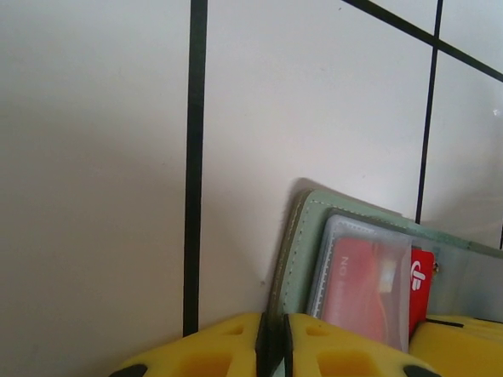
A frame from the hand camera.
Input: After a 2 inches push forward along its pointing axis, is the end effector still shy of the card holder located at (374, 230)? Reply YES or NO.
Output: NO
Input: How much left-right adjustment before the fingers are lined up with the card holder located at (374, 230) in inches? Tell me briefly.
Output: Best guess: 1.3 inches right.
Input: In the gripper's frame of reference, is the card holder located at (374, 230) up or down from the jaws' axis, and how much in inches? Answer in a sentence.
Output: Moving 0.6 inches up aligns it.
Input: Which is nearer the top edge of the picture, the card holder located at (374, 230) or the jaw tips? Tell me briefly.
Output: The card holder located at (374, 230) is closer to the top edge than the jaw tips.
